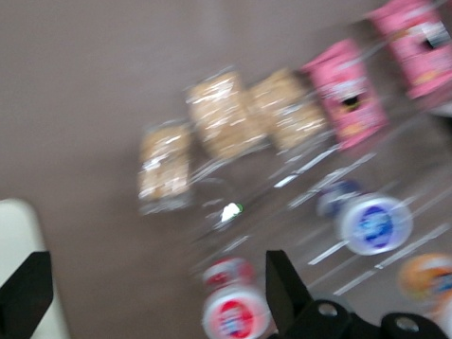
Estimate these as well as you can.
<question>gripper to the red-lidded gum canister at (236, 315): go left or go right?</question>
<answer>right</answer>
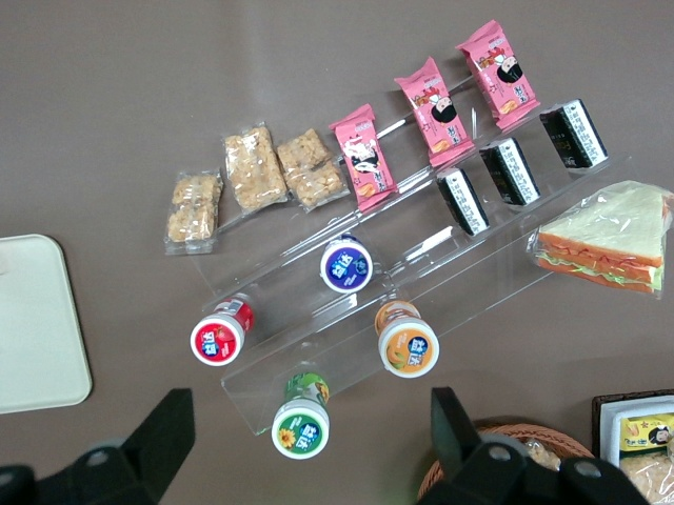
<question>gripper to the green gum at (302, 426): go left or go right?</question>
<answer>left</answer>
